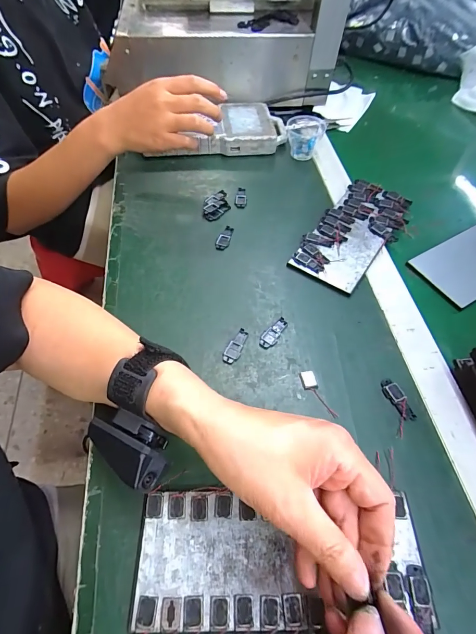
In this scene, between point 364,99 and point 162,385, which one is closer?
point 162,385

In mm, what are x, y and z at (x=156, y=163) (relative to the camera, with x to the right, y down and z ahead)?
(-122, -230, 502)

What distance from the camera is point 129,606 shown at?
22.8cm

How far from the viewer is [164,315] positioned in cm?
35.9

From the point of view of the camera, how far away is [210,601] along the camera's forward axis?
22.5cm

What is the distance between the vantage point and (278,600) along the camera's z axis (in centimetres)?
22.6

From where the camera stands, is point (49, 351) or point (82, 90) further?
point (82, 90)

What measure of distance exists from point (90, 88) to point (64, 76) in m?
0.05

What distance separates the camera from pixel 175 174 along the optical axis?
490 mm

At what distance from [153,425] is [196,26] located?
55.4 cm

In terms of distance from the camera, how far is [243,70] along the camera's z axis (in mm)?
519

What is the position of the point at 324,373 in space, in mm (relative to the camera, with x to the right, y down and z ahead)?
(84, 56, 328)

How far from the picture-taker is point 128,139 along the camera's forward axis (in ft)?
1.38

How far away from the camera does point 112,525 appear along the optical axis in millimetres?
253

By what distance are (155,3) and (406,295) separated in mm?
569

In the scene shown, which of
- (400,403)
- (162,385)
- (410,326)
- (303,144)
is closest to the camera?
(162,385)

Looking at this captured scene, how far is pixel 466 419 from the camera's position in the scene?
305 mm

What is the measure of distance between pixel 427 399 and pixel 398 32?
0.74 m

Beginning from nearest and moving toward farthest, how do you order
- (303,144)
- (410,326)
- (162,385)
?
(162,385), (410,326), (303,144)

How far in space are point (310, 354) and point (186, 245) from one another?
0.20m

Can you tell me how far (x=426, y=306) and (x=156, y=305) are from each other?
0.30 meters

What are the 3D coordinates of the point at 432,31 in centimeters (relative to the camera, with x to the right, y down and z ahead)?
(37.5, -55.0, 64.5)

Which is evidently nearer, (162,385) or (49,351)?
(162,385)
